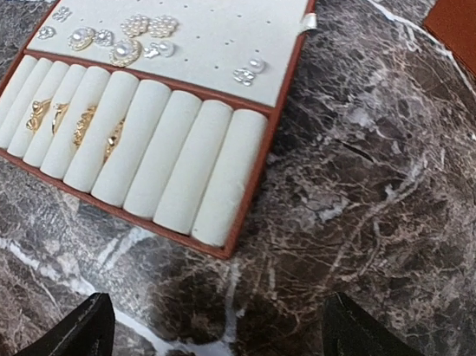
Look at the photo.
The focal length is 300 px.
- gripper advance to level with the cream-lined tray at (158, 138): 0.050 m.
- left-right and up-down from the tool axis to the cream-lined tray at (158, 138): 0.024 m left / 0.044 m up.
